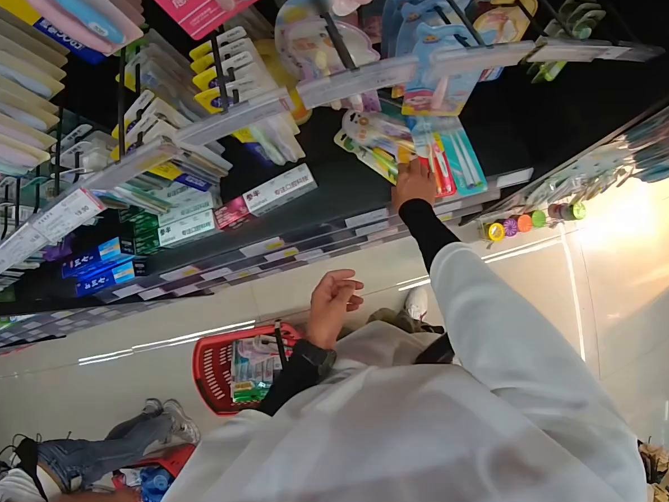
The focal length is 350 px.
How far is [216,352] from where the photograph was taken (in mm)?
1303

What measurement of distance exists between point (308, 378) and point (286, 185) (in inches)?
15.64

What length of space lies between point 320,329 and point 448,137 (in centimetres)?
50.3

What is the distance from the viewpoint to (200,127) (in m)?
0.257

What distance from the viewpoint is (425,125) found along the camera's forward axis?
0.708 m

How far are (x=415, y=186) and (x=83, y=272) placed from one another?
32.19 inches

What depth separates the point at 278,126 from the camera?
0.392m

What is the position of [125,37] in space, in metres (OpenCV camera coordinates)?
(-0.179, -0.191, 0.218)

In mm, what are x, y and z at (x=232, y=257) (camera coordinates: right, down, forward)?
(-234, 15, 776)

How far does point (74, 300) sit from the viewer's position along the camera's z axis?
77.4cm

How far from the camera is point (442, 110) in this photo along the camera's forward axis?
449mm

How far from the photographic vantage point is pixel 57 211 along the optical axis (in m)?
0.278

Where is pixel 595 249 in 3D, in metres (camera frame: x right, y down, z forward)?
(1.453, -0.026, 1.521)

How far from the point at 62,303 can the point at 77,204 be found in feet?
2.533

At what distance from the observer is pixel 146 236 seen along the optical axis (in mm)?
726

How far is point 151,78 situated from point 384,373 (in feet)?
1.556

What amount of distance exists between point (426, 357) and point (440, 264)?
150 millimetres

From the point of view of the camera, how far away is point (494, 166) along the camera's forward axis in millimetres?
694
